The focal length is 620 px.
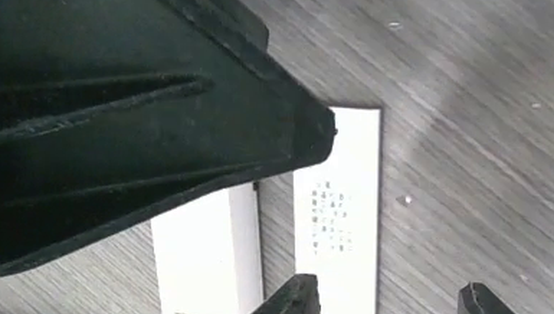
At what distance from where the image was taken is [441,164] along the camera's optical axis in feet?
0.623

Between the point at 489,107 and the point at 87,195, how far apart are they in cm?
11.5

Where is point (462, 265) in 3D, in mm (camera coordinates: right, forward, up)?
(60, 194, -35)

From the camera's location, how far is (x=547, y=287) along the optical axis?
0.183 m

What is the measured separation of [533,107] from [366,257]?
0.073 meters

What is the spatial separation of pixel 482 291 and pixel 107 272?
174mm

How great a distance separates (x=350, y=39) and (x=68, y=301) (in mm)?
163

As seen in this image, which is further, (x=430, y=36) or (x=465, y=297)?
(x=430, y=36)

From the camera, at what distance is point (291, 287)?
5.19 inches

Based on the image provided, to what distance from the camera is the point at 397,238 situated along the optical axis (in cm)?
20.2

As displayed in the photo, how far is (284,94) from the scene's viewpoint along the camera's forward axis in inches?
5.04

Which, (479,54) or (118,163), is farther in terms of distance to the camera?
(479,54)

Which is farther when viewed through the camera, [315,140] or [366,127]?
[366,127]

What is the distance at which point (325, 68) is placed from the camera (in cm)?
20.0

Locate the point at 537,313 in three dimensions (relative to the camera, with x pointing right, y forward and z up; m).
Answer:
(0.084, 0.186, -0.050)

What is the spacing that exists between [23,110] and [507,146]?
0.130 metres

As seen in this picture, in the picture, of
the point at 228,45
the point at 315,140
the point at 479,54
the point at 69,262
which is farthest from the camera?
the point at 69,262

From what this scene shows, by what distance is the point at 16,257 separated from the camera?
4.34 inches

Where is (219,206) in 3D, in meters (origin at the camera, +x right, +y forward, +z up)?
(-0.017, 0.202, -0.016)

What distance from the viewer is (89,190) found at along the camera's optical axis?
123mm

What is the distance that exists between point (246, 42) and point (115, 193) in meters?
0.037

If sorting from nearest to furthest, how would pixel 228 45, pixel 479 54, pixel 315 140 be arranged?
1. pixel 228 45
2. pixel 315 140
3. pixel 479 54

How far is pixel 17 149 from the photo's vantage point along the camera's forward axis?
11.4 centimetres
